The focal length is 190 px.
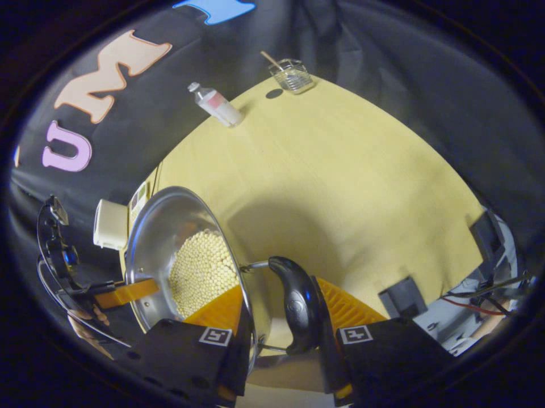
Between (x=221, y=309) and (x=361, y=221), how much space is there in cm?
22.2

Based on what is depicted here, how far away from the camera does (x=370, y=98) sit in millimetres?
613

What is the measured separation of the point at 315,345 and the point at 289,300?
0.039 meters

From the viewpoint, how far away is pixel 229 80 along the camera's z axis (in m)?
0.476

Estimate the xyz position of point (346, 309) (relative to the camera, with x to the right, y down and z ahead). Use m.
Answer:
(0.044, 0.073, 0.087)

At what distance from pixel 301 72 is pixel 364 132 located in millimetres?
265

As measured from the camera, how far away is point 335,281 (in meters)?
0.225

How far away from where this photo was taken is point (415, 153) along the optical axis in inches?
9.00

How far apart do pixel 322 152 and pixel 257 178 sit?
5.47 inches

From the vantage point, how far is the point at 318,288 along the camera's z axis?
4.72 inches

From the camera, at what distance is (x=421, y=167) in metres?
0.217

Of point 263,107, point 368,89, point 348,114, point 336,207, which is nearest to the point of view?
point 336,207

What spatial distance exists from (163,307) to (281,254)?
0.236m

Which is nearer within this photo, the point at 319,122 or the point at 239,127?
the point at 319,122

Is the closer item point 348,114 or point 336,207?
point 336,207

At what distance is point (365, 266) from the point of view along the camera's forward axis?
214 mm

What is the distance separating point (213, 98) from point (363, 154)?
379mm

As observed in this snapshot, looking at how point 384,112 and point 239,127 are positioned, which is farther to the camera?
point 239,127

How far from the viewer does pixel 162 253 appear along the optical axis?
25.1 cm

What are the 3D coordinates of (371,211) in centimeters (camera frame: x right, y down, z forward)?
(14.3, 1.2, 23.8)

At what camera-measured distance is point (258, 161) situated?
1.239 feet

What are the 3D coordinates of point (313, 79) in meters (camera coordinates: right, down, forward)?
(0.115, -0.434, 0.423)

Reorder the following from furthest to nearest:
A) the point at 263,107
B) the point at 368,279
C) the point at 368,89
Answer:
the point at 368,89 → the point at 263,107 → the point at 368,279
